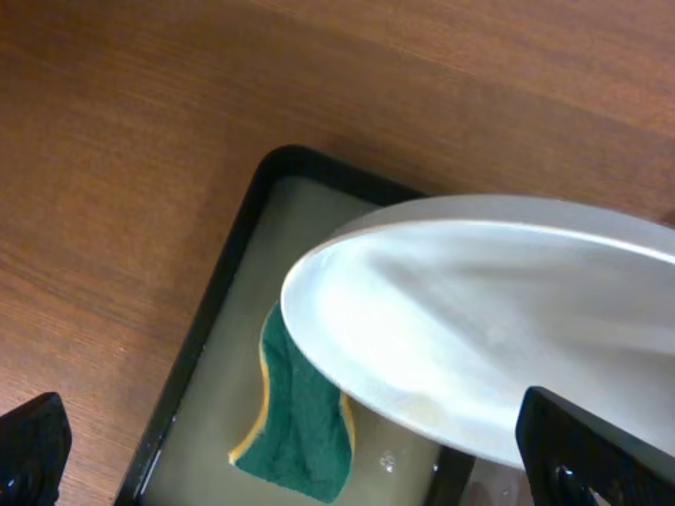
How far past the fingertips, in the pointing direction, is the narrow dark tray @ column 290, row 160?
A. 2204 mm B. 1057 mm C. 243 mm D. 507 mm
C
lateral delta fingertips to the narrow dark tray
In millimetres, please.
left 4 mm
